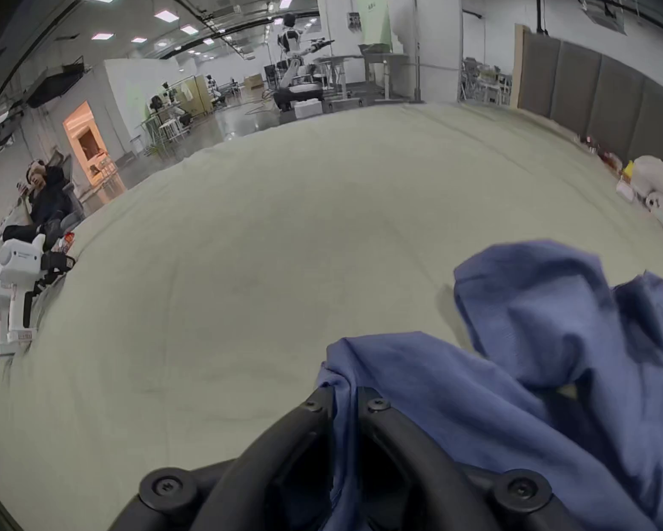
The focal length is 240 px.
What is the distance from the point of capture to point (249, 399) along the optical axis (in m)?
0.126

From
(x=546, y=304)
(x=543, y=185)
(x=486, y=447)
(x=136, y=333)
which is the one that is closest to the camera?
(x=486, y=447)

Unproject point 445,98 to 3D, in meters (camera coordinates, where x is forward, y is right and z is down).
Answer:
(2.046, 1.193, -1.860)

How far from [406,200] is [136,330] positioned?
0.298 metres

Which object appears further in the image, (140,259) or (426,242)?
(140,259)

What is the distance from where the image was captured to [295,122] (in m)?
0.566

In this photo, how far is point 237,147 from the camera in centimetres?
49.2

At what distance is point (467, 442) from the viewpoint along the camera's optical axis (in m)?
0.087

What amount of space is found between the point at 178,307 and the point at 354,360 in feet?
0.533

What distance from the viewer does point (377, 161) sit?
317 mm

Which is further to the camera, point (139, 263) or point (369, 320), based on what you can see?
point (139, 263)

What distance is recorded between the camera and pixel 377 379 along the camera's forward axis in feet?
0.373

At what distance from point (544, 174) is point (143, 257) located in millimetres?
596

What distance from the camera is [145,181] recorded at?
522mm

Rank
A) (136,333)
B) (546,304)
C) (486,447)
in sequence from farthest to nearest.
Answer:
(136,333) > (546,304) > (486,447)

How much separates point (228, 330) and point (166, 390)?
0.068m

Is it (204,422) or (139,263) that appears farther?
(139,263)

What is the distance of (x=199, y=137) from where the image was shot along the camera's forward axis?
327.4 cm

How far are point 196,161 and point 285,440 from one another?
2.004ft

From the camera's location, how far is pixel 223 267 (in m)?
0.210

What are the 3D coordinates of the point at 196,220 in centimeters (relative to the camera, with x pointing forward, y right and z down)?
(28.3, -17.6, -6.0)

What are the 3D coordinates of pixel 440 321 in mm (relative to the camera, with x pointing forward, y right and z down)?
(144, 71, 36)

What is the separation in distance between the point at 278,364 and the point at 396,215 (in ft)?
0.552
